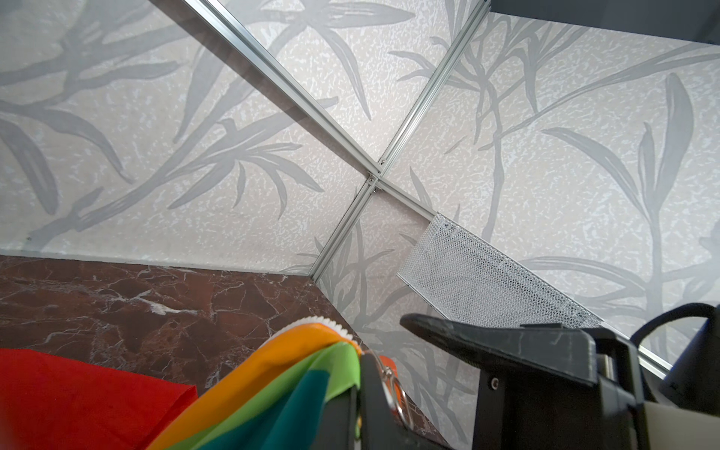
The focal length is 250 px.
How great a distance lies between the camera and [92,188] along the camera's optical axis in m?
0.37

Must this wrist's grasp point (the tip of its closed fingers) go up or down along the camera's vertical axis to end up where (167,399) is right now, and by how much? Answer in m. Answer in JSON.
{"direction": "down", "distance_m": 0.130}

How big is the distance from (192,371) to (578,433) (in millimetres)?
399

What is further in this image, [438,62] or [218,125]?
[438,62]

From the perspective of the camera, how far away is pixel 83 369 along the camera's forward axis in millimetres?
256

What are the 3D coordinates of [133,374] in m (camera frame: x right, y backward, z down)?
(-0.252, -0.281, 0.157)

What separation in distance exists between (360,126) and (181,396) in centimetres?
62.1

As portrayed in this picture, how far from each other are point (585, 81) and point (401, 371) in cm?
82.0

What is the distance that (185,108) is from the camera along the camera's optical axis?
0.40 meters

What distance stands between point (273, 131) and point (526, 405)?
54.3cm

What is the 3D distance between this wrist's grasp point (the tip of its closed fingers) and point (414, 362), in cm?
66.7

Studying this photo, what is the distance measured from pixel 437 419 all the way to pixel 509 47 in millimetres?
949

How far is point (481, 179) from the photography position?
0.68 metres

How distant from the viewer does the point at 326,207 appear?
76.2cm

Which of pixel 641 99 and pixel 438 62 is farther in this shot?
pixel 438 62

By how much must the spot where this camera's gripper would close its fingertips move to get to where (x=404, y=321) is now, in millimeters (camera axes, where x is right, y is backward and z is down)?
(23, -27, -7)

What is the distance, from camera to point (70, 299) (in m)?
0.31

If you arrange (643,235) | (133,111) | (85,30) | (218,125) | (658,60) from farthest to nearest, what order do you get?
1. (658,60)
2. (643,235)
3. (218,125)
4. (133,111)
5. (85,30)

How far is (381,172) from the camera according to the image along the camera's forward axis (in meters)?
0.80

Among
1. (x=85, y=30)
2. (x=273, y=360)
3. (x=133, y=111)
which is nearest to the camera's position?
(x=273, y=360)

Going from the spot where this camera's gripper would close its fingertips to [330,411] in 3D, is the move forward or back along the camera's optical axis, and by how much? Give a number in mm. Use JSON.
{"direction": "back", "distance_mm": 27}

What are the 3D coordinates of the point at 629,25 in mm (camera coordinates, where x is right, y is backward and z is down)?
(627, -585, -431)

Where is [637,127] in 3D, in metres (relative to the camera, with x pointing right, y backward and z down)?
(0.603, -0.545, -0.195)

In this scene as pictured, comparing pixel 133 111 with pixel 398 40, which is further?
pixel 398 40

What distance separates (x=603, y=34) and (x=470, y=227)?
528mm

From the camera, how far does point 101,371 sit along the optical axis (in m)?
0.27

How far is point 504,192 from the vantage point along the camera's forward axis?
25.46 inches
